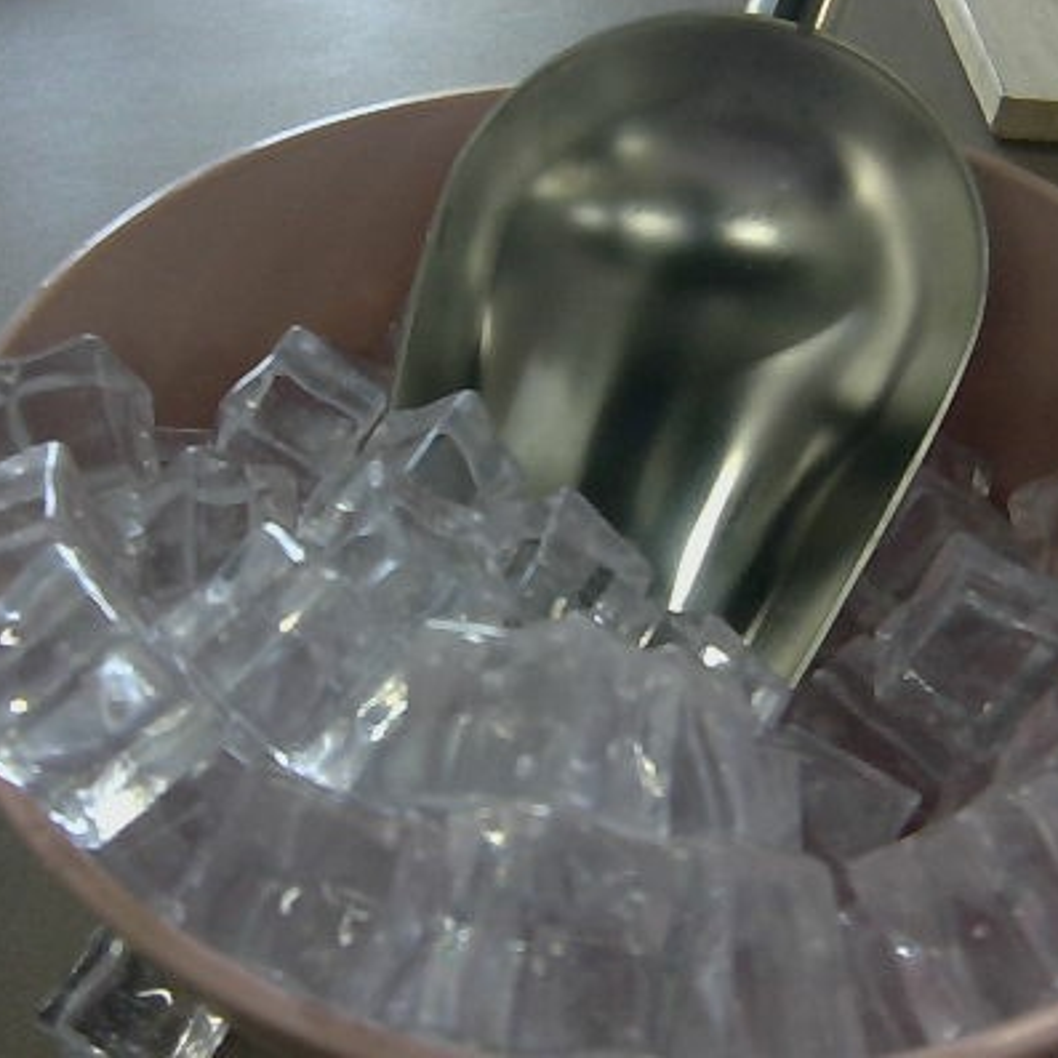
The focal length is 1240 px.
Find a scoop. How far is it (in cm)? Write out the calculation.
Pixel: (699, 278)
Edges: (546, 64), (982, 306)
Span in pixels = √((982 - 546)² + (306 - 64)²) = 499 px
Actual span ≈ 9.1 cm
Distance = focal length · actual span / span in pixels = 1240 · 9.1 / 499 = 22.6 cm
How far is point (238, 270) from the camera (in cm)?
25.5
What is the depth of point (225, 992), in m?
0.128
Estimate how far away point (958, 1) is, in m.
0.484
